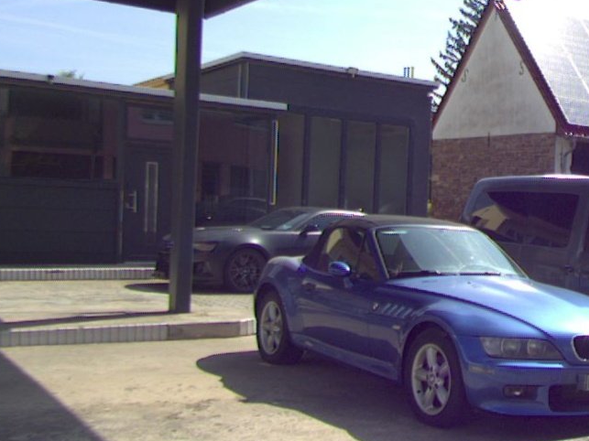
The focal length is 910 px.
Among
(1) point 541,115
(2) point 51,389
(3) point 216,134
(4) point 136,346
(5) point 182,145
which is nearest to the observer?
(2) point 51,389

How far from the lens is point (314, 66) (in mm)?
19180

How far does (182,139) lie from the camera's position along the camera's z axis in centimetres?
1962

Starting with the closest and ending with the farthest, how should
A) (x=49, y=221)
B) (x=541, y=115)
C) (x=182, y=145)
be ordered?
1. (x=49, y=221)
2. (x=182, y=145)
3. (x=541, y=115)

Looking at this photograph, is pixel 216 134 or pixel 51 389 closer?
pixel 51 389

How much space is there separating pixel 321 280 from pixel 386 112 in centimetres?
1427

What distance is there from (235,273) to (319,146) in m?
12.3

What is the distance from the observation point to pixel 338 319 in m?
5.56

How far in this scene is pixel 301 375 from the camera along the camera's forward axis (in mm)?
6071

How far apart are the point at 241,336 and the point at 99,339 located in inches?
96.2

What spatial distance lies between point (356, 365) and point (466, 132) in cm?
2270

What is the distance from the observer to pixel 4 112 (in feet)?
61.6

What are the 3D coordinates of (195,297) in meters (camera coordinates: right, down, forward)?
(-0.76, 0.61, 7.78)

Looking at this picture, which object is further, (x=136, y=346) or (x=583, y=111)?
(x=583, y=111)

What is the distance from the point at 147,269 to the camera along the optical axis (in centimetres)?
1378

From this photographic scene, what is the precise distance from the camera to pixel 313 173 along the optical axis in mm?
19390

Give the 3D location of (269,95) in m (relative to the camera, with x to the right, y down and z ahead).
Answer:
(-0.41, -2.41, 18.87)

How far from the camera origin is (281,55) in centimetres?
1890

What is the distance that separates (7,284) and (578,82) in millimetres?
17427

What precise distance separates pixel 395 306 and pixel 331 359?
52cm

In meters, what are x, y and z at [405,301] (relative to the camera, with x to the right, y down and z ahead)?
(0.67, 0.47, 5.46)

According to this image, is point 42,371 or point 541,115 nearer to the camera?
point 42,371

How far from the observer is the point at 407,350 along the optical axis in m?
5.21
